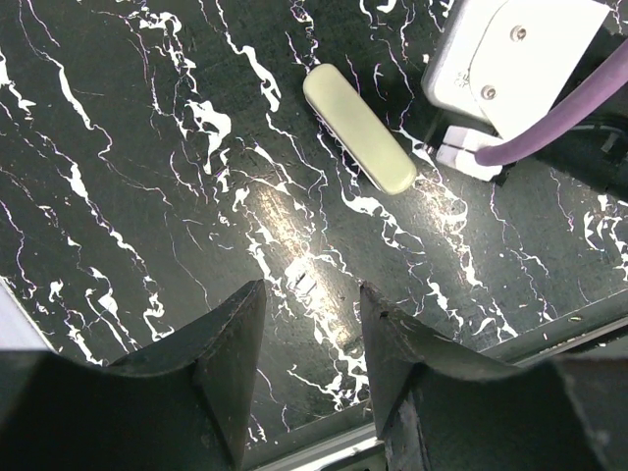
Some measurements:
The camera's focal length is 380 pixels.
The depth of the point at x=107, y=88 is 29.9 cm.
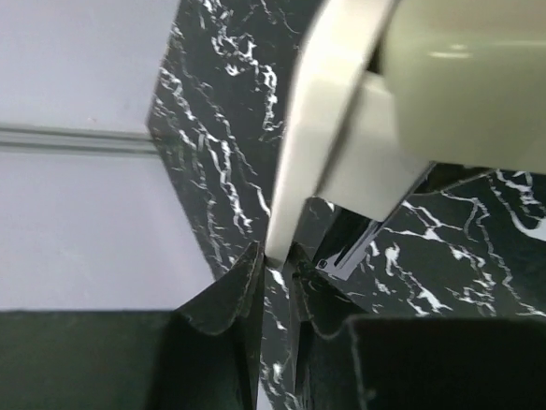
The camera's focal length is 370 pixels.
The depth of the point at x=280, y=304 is 36.4 cm.
